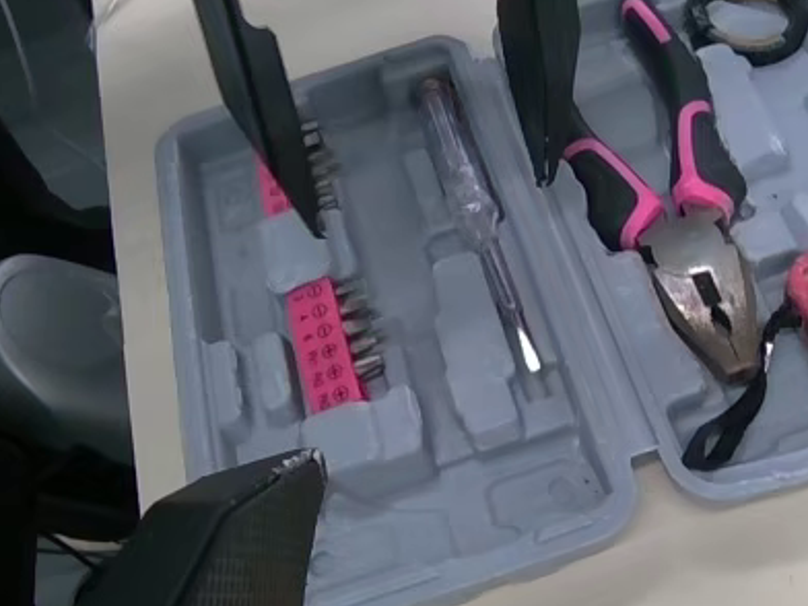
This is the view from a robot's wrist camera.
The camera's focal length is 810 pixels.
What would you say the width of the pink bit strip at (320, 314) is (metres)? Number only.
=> 0.017
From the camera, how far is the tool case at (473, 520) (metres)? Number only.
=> 0.225
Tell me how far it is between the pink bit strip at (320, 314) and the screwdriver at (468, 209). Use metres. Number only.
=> 0.058
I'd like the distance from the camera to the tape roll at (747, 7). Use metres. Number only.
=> 0.294
